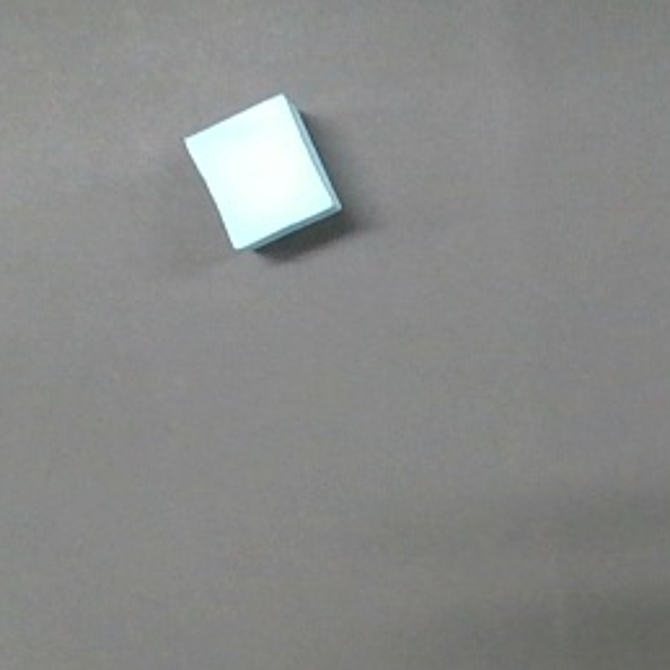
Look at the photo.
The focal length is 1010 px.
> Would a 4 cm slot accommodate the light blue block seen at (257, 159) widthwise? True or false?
False
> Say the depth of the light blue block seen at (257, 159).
About 521 mm.
